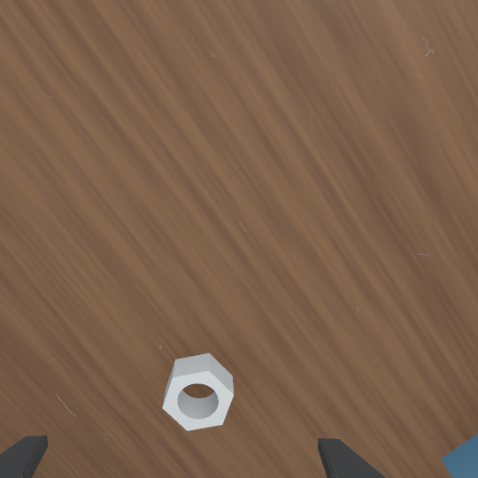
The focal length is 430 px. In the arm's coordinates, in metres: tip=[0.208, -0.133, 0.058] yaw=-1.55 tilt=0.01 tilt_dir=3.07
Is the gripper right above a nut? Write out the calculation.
Nut: pixel (194, 406)
Going straight down, the gripper lands at: (192, 333)
Gap right in the image ≈ 0.000 m
Gap up in the image ≈ -0.038 m
Image right, in the arm's axes = (cos(yaw), sin(yaw)) = (cos(-1.55), sin(-1.55)) = (0.021, -1.000)
Image up, in the arm's axes = (-sin(yaw), cos(yaw)) = (1.000, 0.021)
Move = gap right × image right + gap up × image up = 0.000 × (0.021, -1.000) + (-0.038) × (1.000, 0.021) = (-0.038, -0.001) m
Target = tip + move = (0.208, -0.133) + (-0.038, -0.001) = (0.170, -0.134) m
Distance to move = √((-0.038)² + (-0.001)²) = 0.038 m
Lined up (within 0.02 m)? 0.038 ≥ 0.02, so no
